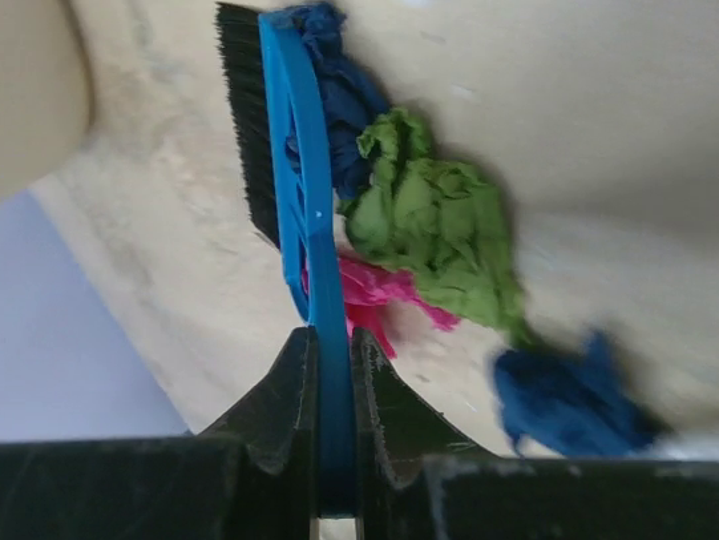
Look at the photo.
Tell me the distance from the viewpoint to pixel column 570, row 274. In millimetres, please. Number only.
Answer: 151
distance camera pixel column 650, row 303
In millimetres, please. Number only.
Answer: 139
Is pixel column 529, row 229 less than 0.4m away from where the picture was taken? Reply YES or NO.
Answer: YES
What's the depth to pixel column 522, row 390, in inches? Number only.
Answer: 6.6
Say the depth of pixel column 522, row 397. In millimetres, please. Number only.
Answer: 167
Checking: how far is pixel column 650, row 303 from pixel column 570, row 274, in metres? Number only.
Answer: 0.020
